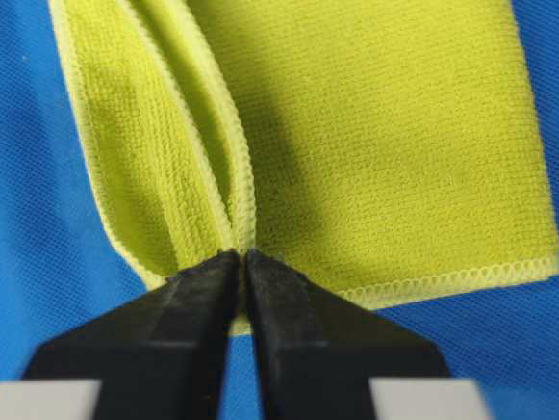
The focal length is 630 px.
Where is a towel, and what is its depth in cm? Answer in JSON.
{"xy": [351, 139], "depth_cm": 19.2}
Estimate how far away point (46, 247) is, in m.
0.222
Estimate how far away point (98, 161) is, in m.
0.189
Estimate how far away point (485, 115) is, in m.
0.186
